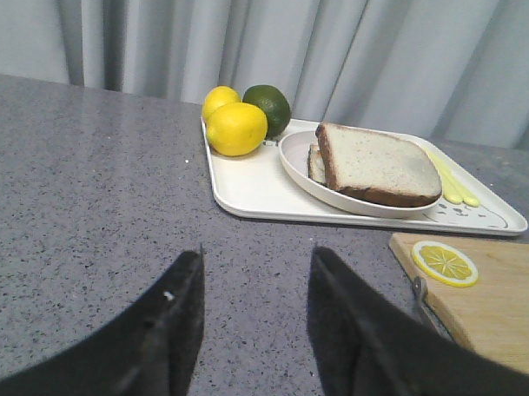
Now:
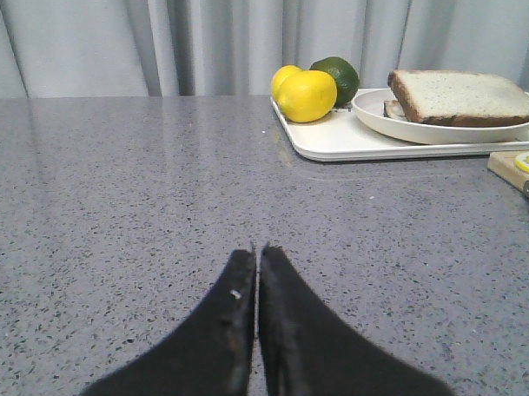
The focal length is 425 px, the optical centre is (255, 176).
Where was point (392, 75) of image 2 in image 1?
[320, 127]
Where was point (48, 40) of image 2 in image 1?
out of view
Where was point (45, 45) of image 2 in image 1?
out of view
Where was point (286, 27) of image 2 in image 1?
[229, 38]
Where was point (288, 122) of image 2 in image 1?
[214, 154]
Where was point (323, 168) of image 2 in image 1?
[239, 223]
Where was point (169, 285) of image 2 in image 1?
hidden
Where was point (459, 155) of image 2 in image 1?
[366, 225]
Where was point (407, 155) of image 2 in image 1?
[319, 220]
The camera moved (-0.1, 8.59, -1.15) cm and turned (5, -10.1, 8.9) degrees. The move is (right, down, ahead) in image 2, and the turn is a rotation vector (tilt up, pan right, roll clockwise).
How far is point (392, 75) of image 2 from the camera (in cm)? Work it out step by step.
Same point in image 1: (320, 127)
Lens distortion: small
With the camera's turn undone = (320, 127) rotated by (-5, 10.1, -8.9) degrees = (393, 147)
Disparity in y = 147 − 75 = 72 px
Pixels from centre = 147 − 176 = -29 px
Depth = (focal length × move down − pixels from centre × move ahead) ÷ disparity = (425 × 8.59 − (-29) × (-1.15)) ÷ 72 = (3650.75 − 33.35) ÷ 72 = 3617.4 ÷ 72 = 50.2 cm
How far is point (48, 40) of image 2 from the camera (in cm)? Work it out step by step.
Same point in image 1: out of view, so can't triangulate
Estimated depth ≈ 65.2 cm
